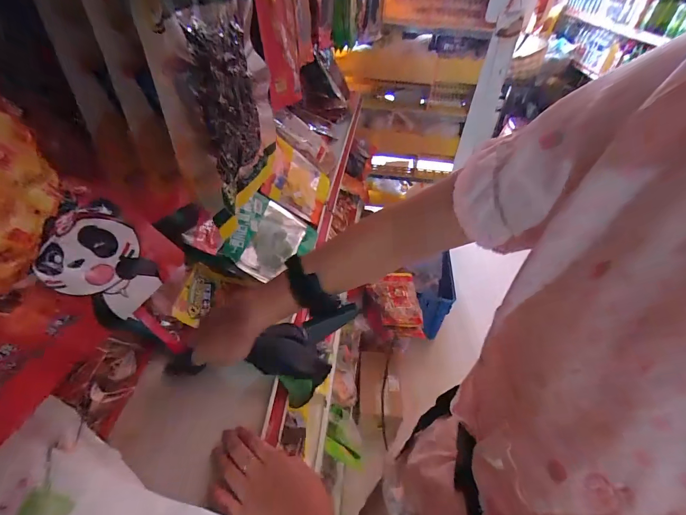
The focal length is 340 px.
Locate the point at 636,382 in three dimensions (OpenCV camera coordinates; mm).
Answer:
(147, 62, 169)

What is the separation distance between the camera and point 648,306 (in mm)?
174

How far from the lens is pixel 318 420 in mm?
729

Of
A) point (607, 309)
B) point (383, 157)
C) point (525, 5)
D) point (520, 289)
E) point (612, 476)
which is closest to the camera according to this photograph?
point (612, 476)

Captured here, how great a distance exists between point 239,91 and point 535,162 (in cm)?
23.3

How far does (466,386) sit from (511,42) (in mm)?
1489

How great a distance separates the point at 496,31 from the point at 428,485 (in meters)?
1.521

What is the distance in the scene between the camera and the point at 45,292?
18.1cm

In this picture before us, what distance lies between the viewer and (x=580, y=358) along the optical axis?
0.201 meters

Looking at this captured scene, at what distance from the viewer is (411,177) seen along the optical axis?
1724 mm

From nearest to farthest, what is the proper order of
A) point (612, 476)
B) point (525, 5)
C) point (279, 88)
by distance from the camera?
point (612, 476) → point (279, 88) → point (525, 5)

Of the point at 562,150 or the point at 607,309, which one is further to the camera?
the point at 562,150

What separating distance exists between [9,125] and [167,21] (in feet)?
0.330

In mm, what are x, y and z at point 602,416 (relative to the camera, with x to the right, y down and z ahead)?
(137, 84, 178)

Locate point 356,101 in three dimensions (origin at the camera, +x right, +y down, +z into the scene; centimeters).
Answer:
(5.1, -59.1, 128.1)

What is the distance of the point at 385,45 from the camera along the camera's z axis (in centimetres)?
140.2

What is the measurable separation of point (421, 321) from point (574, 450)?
1.101 meters

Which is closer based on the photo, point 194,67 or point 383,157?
point 194,67

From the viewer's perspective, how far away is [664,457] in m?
0.156

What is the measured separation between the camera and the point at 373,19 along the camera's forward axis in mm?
1335

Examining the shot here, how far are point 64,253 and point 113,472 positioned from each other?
0.816 feet

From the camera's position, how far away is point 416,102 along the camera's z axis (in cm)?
162.3

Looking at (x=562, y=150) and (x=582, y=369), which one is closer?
(x=582, y=369)
